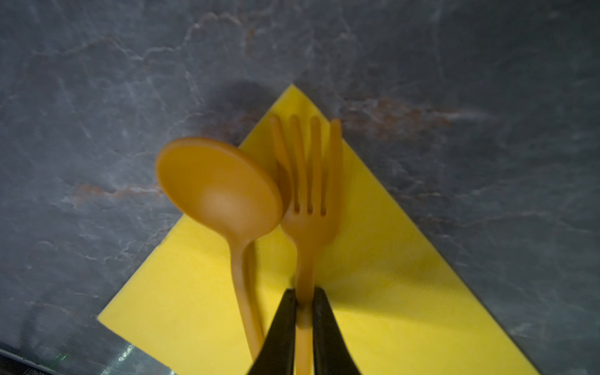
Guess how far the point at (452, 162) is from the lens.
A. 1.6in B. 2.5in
B
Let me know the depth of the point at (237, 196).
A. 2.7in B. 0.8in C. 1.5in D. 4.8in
A
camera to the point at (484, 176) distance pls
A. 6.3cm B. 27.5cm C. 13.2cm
A
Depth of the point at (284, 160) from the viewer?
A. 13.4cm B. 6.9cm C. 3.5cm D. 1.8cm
B
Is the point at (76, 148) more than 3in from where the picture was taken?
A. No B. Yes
B
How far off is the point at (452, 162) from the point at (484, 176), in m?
0.010m.
